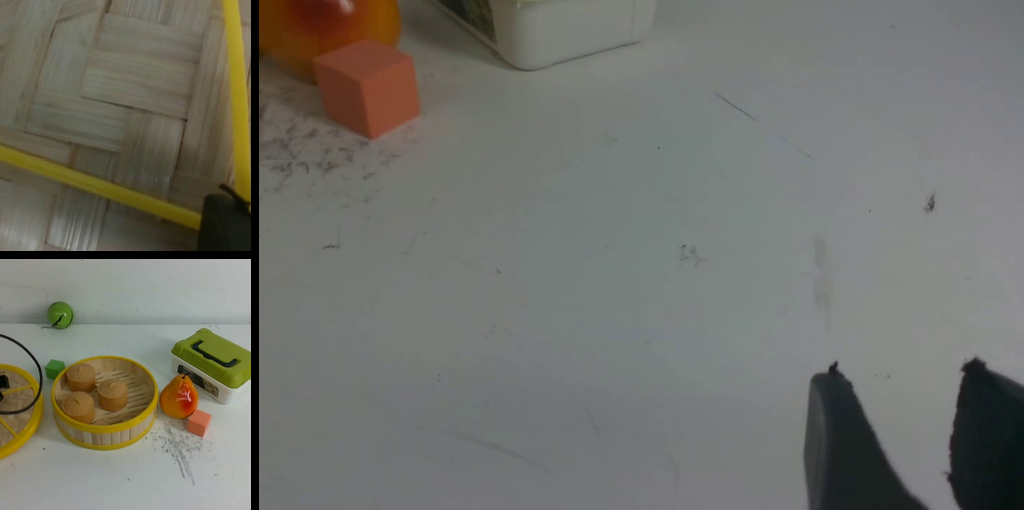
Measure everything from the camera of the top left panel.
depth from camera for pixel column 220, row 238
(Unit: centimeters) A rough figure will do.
10
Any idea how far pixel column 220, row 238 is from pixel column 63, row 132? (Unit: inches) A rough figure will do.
2
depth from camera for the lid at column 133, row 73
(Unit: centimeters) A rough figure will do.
14
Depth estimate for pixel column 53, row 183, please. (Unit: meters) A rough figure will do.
0.13
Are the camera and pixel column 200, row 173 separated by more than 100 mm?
Yes
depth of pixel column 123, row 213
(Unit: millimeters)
133
